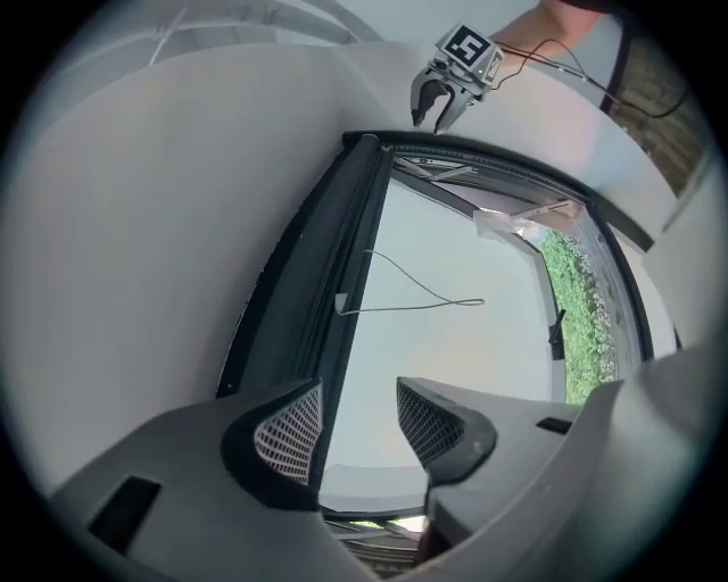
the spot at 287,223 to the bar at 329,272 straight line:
6 inches
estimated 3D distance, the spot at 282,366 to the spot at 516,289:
26 inches
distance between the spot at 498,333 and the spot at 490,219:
15 inches
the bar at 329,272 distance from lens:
8 inches
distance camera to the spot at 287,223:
11 inches
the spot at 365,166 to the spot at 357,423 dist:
19 inches
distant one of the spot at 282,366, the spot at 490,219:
The spot at 490,219
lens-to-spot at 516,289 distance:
18 inches
